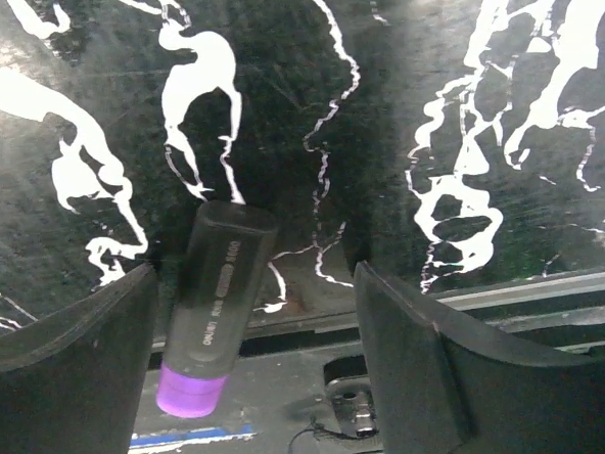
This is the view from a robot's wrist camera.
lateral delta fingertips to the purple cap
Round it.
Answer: 2 cm to the left
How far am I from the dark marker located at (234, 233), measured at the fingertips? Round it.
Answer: 2 cm
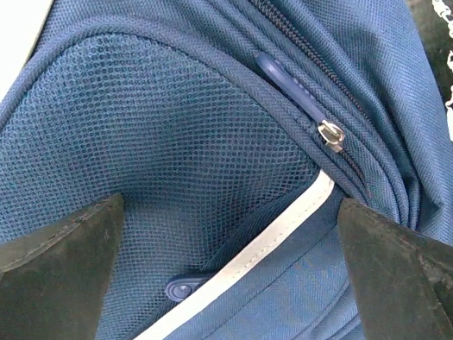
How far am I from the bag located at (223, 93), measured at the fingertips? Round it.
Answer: 5 cm
